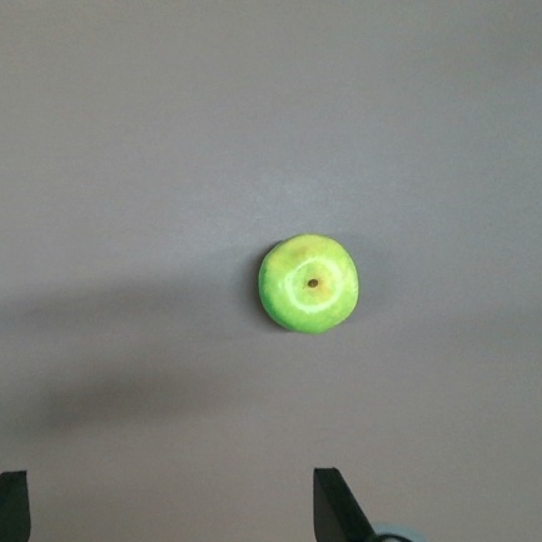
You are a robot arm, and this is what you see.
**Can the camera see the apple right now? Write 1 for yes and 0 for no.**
1

